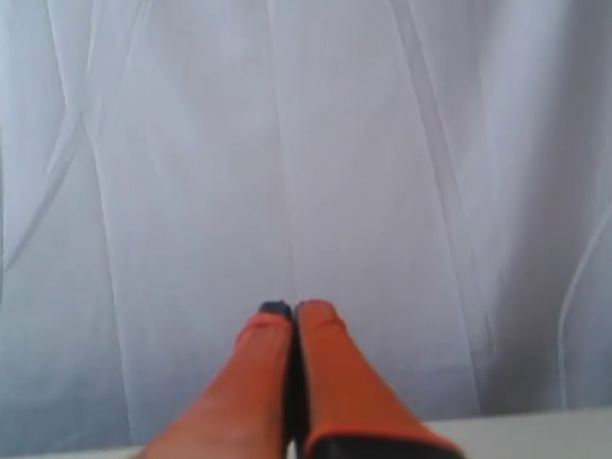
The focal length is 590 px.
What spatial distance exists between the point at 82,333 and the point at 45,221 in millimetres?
167

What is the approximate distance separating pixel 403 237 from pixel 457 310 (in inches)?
4.89

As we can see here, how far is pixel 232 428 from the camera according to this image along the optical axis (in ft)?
0.24

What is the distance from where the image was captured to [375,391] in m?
0.09

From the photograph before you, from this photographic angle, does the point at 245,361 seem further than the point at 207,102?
No

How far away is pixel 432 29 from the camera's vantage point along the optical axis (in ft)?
2.50

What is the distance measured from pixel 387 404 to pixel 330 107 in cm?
73.0

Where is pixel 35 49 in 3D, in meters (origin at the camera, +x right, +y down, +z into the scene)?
(-0.366, -0.243, 0.788)

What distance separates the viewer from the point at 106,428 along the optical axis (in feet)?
2.87

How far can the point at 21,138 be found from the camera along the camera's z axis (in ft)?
2.67

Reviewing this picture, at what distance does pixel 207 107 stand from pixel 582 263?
1.793 ft

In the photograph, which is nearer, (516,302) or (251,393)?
(251,393)

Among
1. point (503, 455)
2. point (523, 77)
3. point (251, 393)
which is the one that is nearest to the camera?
point (251, 393)

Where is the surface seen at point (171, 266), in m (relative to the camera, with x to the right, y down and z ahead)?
(-0.189, 0.051, 0.835)

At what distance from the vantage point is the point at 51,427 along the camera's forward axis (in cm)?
88.1

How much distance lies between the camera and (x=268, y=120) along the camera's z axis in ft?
2.60

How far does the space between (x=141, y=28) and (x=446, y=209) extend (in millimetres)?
478

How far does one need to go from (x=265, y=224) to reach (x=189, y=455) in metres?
0.75

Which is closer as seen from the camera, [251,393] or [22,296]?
[251,393]

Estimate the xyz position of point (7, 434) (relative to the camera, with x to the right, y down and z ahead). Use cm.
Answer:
(-43.3, 29.6, 88.8)

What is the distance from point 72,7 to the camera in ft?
2.54

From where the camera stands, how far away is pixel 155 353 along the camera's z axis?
854mm

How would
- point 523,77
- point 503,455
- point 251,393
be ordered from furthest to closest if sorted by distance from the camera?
point 523,77 → point 503,455 → point 251,393
